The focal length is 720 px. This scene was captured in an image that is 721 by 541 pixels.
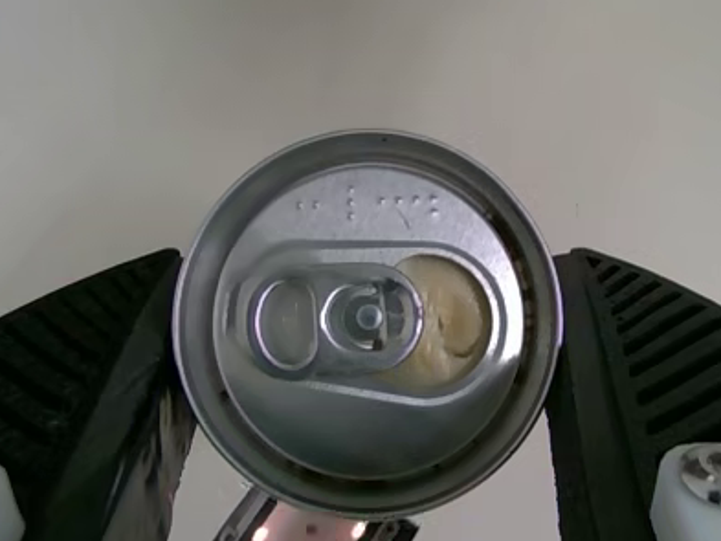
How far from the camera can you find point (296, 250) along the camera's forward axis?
10.8 cm

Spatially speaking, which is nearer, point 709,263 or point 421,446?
point 421,446

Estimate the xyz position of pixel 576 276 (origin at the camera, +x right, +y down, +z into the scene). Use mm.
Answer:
(35, 1, 113)

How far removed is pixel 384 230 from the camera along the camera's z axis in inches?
4.25

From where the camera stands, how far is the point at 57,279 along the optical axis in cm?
28.7

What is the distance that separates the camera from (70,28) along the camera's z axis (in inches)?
11.97

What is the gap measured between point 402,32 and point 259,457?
238 millimetres

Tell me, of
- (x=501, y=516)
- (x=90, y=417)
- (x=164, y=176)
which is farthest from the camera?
(x=164, y=176)

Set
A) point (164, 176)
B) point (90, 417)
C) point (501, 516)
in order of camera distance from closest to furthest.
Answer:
point (90, 417) < point (501, 516) < point (164, 176)

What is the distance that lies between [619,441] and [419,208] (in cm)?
4.5

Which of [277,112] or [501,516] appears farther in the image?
[277,112]

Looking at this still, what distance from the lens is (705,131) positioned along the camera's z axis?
0.964ft

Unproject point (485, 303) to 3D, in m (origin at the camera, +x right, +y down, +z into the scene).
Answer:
(0.019, 0.005, 0.106)

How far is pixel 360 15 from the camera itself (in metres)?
0.304

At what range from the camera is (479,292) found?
0.106 m

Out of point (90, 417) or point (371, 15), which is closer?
point (90, 417)

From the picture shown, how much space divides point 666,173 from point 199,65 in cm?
20.3

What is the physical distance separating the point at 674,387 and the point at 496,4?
0.833 feet

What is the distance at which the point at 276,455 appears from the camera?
10.5 centimetres

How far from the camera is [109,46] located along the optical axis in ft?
0.993

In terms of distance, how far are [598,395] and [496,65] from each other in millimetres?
237

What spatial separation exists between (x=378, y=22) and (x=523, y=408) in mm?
238

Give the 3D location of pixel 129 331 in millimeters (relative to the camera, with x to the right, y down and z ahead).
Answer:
(-32, 8, 103)
